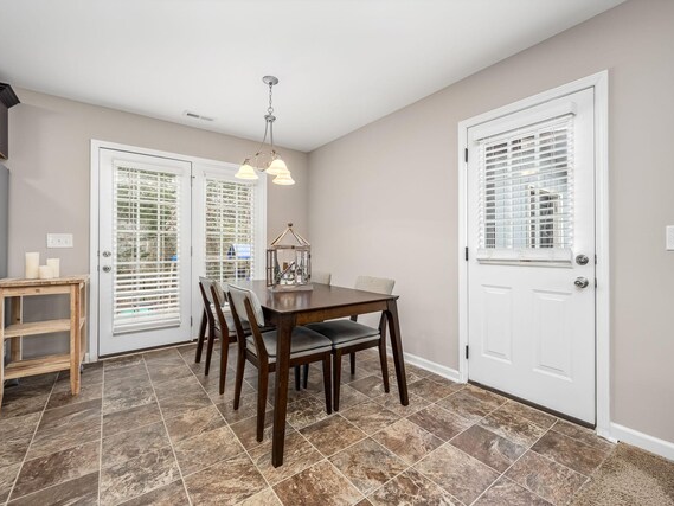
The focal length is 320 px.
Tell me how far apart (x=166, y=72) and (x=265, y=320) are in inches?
87.2

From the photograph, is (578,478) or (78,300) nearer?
(578,478)

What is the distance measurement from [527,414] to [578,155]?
1727 mm

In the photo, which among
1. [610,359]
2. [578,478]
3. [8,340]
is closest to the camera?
[578,478]

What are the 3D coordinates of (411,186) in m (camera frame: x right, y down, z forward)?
(0.73, -0.65, 3.12)

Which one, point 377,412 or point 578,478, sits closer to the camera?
point 578,478

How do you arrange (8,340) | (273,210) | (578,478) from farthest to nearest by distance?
1. (273,210)
2. (8,340)
3. (578,478)

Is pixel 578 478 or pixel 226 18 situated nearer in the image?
pixel 578 478

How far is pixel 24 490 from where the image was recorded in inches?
61.0

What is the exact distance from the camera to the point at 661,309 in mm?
1677

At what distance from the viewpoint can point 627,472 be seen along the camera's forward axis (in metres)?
1.57

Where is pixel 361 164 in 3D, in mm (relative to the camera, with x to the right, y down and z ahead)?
(298, -1043, 3763)

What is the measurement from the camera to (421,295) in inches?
119

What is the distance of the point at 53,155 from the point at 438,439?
3990 millimetres

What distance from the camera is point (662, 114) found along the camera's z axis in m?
1.67

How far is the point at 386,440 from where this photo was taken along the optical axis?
1877 mm

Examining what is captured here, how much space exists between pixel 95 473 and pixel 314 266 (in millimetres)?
3213

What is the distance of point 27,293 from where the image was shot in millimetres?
2420

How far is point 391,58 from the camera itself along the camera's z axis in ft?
7.92

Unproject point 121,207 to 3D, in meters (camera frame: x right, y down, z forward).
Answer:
(-2.20, -0.46, 3.38)

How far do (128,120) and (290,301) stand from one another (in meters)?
2.85

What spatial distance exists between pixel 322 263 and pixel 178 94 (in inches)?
98.4

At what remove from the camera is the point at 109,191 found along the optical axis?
332 centimetres
